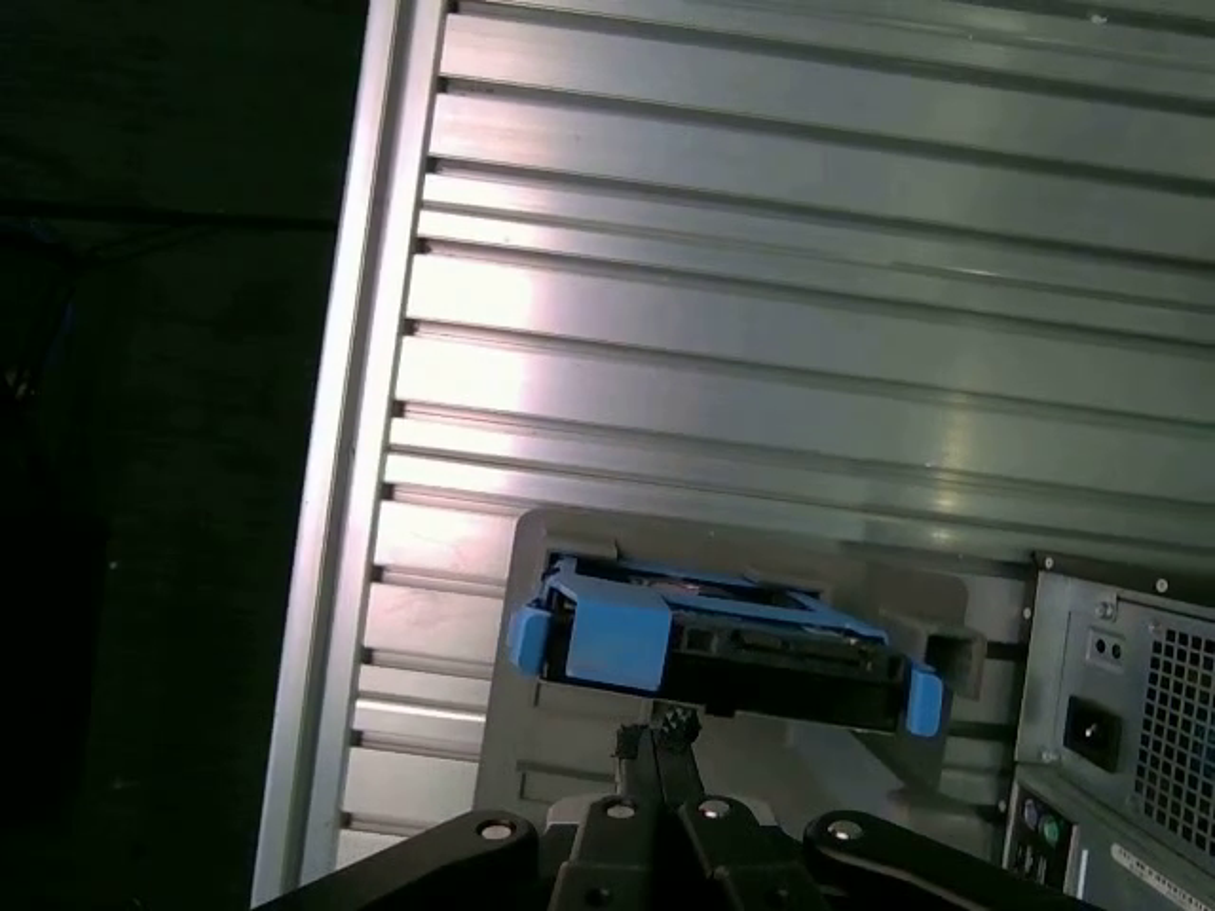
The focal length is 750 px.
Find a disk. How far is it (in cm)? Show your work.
Pixel: (779, 665)
Edge pixels: (514, 612), (944, 679)
Span in pixels = √((944 - 514)² + (679 - 612)²) = 435 px
Real span ≈ 11.5 cm
Distance from the camera = focal length · real span / span in pixels = 750 · 11.5 / 435 = 19.8 cm
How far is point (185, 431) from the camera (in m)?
1.145
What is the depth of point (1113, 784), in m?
0.304
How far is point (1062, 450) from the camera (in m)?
0.363
